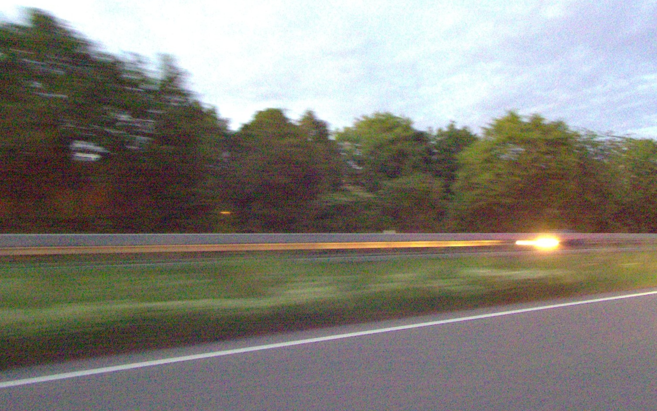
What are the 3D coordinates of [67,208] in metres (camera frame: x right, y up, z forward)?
(-10.55, -0.13, 17.70)

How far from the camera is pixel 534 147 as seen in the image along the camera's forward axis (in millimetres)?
29551

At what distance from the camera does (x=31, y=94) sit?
15655mm

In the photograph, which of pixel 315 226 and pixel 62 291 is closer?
pixel 62 291

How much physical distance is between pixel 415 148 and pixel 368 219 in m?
18.9

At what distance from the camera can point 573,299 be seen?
8.16 meters

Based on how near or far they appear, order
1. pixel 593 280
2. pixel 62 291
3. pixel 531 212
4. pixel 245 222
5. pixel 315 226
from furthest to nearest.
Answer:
pixel 531 212
pixel 315 226
pixel 245 222
pixel 593 280
pixel 62 291

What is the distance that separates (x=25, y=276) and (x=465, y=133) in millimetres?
48276

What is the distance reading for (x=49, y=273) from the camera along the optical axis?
6.01 m

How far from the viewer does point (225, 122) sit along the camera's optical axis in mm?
37603

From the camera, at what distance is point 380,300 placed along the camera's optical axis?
6.48 m

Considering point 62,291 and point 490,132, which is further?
point 490,132

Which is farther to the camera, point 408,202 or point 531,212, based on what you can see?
point 531,212

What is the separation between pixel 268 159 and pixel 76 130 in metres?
10.4

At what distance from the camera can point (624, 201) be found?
129ft

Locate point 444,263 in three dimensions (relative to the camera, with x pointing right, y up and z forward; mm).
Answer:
(2484, -1206, 9170)

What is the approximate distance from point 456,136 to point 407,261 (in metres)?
43.2

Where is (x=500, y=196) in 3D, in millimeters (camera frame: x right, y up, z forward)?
(12324, 625, 30627)

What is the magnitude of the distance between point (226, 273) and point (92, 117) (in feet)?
39.2

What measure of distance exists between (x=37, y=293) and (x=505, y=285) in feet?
24.0

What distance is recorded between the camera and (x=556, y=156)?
29923 millimetres

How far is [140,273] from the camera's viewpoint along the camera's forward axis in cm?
673

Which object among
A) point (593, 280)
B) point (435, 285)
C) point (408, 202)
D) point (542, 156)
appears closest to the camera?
point (435, 285)
